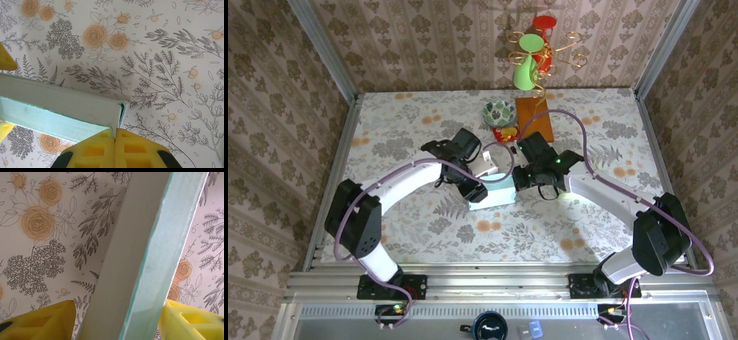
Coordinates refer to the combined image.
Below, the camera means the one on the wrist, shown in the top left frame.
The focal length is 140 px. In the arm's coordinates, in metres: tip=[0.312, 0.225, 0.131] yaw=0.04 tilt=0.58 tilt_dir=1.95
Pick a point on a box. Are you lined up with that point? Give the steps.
Box: at (52, 112)
Where the gripper would land: (130, 114)
Offset right in the image ≈ -0.048 m
Offset up in the image ≈ 0.015 m
Image right, in the arm's axes = (cos(yaw), sin(yaw)) = (cos(0.04), sin(0.04)) = (0.999, 0.040)
Image up, in the arm's axes = (-sin(yaw), cos(yaw)) = (-0.040, 0.999)
Move = offset right * image right + offset up * image up = -0.048 * (0.999, 0.040) + 0.015 * (-0.040, 0.999) = (-0.049, 0.013) m
Target = tip + move = (0.312, 0.225) + (-0.049, 0.013) = (0.263, 0.238) m
Distance to move = sqrt((-0.049)^2 + 0.013^2) = 0.051 m
Lined up (within 0.02 m)? 0.051 >= 0.02, so no
